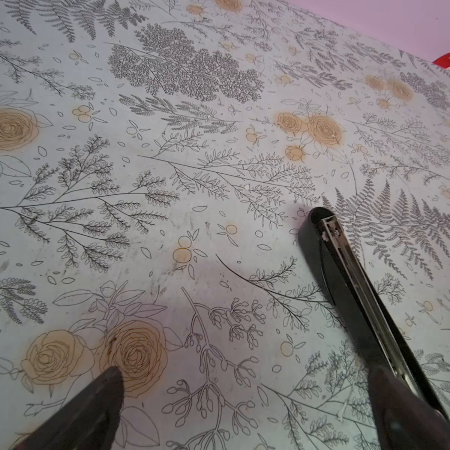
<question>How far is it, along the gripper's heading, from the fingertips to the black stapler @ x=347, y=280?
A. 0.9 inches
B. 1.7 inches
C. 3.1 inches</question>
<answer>C. 3.1 inches</answer>
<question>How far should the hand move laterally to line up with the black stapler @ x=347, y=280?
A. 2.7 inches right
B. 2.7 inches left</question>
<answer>A. 2.7 inches right</answer>
